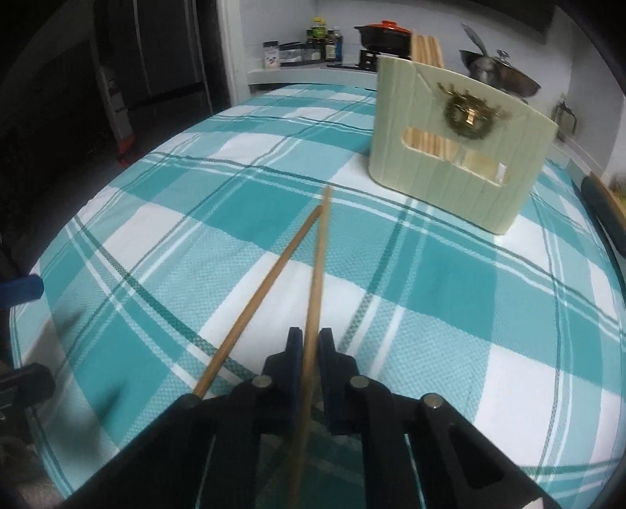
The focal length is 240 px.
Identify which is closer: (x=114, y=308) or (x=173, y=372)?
(x=173, y=372)

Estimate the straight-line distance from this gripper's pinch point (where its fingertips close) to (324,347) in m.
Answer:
0.025

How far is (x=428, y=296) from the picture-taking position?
14.0 centimetres

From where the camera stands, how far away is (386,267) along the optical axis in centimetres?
15.4

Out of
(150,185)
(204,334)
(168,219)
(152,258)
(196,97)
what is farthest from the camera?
(196,97)

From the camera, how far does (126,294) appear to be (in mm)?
147

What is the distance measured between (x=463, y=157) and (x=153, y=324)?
0.258m

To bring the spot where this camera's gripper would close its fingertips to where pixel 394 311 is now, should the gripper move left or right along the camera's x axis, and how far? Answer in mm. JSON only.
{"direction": "right", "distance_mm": 49}

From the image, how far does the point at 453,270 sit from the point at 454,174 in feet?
0.267

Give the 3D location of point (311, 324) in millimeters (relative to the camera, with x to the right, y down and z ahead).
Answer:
(1, 30, 131)

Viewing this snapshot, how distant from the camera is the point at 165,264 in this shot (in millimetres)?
164

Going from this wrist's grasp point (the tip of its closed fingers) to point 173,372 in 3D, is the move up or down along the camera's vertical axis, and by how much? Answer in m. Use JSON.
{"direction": "down", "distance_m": 0.023}

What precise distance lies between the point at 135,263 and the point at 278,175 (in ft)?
0.525

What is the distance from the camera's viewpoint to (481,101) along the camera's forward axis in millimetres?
103

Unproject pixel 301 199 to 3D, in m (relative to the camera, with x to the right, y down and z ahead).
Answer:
(-0.007, -0.061, 0.201)

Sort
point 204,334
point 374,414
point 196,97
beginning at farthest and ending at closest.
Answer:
point 196,97 > point 204,334 > point 374,414

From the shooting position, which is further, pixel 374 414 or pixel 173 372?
pixel 173 372

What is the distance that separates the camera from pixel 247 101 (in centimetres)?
47.2

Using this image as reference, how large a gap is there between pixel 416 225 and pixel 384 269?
0.057 m

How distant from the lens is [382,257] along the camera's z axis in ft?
0.523

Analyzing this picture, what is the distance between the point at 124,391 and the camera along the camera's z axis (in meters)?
0.102

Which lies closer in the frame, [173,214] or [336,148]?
[173,214]

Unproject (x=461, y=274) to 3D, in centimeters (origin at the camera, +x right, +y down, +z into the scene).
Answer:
(11.0, 0.3, 14.9)

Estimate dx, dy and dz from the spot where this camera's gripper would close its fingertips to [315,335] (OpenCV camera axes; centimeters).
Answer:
(0.2, -0.1, -0.2)

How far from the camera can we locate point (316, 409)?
0.104 m

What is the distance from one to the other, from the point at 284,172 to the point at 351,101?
1.107 ft

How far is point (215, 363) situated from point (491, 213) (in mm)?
237
